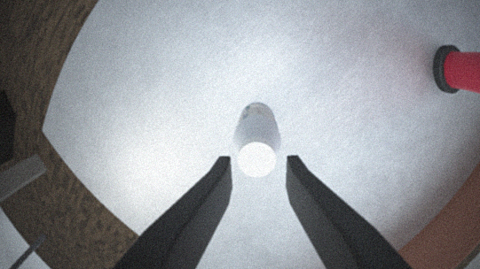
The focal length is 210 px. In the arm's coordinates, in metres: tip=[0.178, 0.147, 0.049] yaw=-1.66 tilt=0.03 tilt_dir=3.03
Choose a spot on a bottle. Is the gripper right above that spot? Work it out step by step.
Bottle: pixel (256, 148)
Where the gripper would land: (258, 153)
Gap right in the picture ≈ -0.001 m
Gap up in the picture ≈ 0.004 m
Picture right, in the arm's axes = (cos(yaw), sin(yaw)) = (cos(-1.66), sin(-1.66)) = (-0.089, -0.996)
Picture up, in the arm's axes = (-sin(yaw), cos(yaw)) = (0.996, -0.089)
Move = gap right · picture right + gap up · picture up = -0.001 · (-0.089, -0.996) + 0.004 · (0.996, -0.089) = (0.004, 0.001) m
Target = tip + move = (0.178, 0.147) + (0.004, 0.001) = (0.182, 0.148) m
Length of the move = √(0.004² + 0.001²) = 0.004 m
Lined up (within 0.02 m)? 0.004 < 0.02, so yes
